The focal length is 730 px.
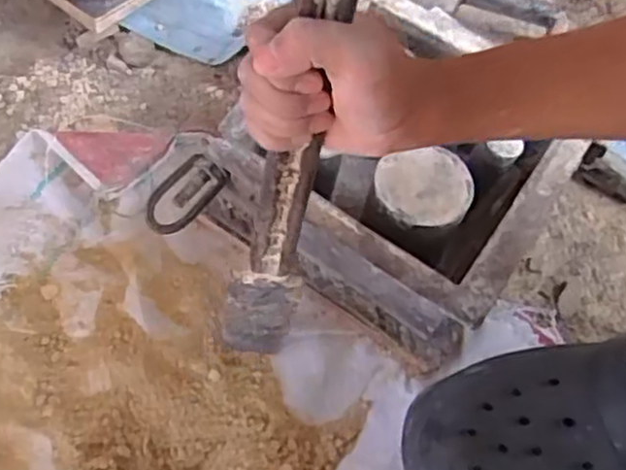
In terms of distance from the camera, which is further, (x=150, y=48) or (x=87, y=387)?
(x=150, y=48)

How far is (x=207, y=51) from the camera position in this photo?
774mm

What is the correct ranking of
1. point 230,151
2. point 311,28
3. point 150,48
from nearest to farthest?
point 311,28, point 230,151, point 150,48

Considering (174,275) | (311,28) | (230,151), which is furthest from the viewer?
(174,275)

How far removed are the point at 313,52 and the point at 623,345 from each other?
0.353m

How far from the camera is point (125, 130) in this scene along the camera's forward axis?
71.2cm

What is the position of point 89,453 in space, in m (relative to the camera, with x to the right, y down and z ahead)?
(-0.172, 0.166, 0.564)

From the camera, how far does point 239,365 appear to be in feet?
2.024

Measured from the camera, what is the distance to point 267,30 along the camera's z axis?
35.4 cm

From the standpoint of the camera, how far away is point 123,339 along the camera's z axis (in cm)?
61.1

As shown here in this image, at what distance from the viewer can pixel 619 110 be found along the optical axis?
1.336 ft

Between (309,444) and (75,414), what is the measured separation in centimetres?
18.5

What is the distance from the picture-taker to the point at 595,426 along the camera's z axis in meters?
0.535

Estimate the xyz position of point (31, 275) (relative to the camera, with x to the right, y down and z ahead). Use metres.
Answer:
(-0.252, 0.036, 0.635)

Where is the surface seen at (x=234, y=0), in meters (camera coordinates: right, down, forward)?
(-0.087, -0.258, 0.777)

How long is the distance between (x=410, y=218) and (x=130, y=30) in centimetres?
40.2

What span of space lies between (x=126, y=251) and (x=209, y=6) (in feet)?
0.978

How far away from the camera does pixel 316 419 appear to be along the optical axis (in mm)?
614

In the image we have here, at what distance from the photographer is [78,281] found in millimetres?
629

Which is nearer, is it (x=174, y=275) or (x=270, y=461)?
(x=270, y=461)

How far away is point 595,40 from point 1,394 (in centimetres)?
49.6

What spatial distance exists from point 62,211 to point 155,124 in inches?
5.38
